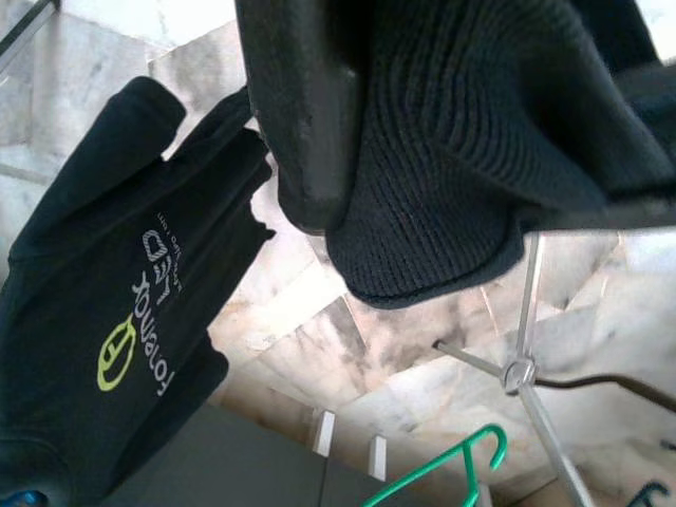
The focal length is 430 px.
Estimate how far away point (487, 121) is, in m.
0.074
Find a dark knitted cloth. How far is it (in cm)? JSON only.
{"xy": [496, 113], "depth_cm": 7.4}
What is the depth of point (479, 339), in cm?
111.6
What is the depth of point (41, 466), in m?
0.340
